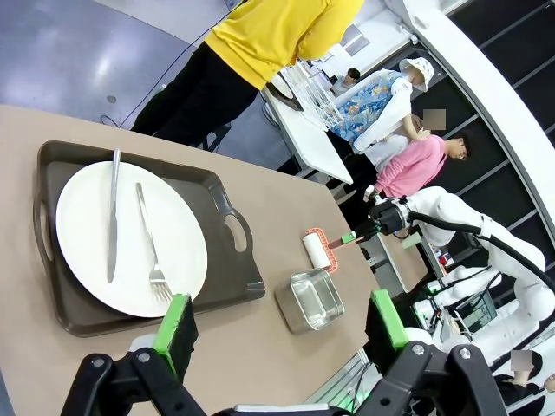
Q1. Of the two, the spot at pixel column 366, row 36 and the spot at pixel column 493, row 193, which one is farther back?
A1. the spot at pixel column 366, row 36

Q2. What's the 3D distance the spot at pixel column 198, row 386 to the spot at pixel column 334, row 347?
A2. 0.41 m

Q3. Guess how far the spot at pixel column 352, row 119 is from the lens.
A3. 2.09 m

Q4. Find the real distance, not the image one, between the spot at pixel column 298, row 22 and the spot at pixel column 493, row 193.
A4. 3.64 m

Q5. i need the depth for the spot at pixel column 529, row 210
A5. 3.08 m

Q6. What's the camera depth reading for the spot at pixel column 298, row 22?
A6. 0.95 m

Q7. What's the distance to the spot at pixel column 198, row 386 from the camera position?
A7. 0.39 m

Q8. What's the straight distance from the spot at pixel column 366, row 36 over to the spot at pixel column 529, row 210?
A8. 3.26 m

